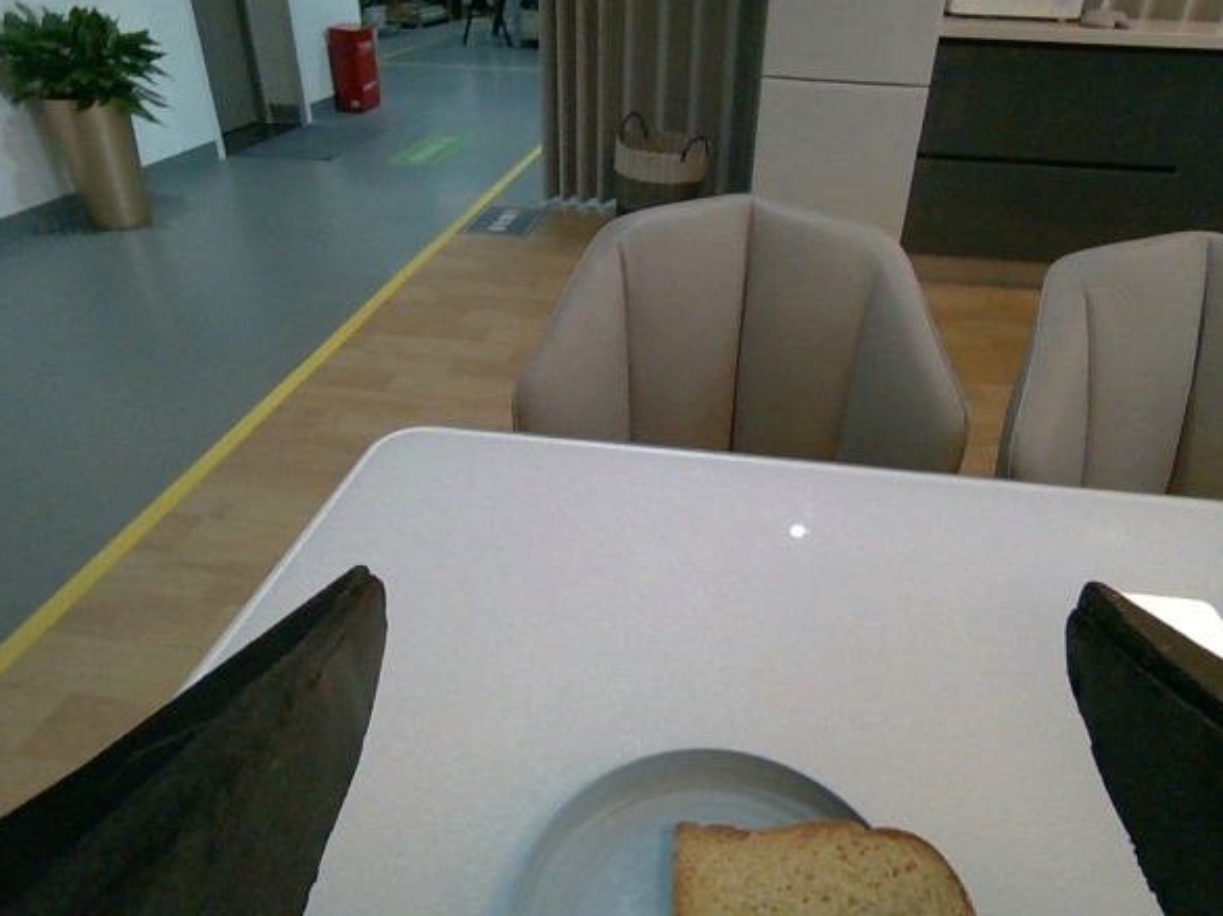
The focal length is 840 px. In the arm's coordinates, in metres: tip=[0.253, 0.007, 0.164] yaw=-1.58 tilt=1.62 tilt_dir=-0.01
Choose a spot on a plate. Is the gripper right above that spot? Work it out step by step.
Plate: at (608, 833)
Where the gripper would land: below the image
Offset right in the image ≈ -0.019 m
Offset up in the image ≈ 0.217 m
Image right, in the arm's axes = (cos(yaw), sin(yaw)) = (cos(-1.58), sin(-1.58)) = (-0.009, -1.000)
Image up, in the arm's axes = (-sin(yaw), cos(yaw)) = (1.000, -0.009)
Move = offset right · image right + offset up · image up = -0.019 · (-0.009, -1.000) + 0.217 · (1.000, -0.009) = (0.217, 0.017) m
New position = tip + move = (0.253, 0.007) + (0.217, 0.017) = (0.470, 0.024) m
Length of the move = √(0.217² + 0.017²) = 0.218 m
Lined up (within 0.02 m)? 0.218 ≥ 0.02, so no
